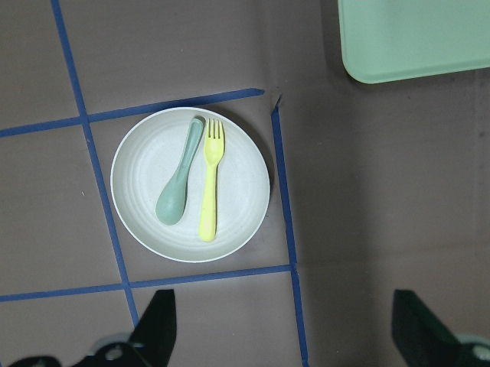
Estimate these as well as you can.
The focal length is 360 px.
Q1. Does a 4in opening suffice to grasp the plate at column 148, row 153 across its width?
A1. No

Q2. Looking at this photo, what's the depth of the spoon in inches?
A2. Approximately 18.5in

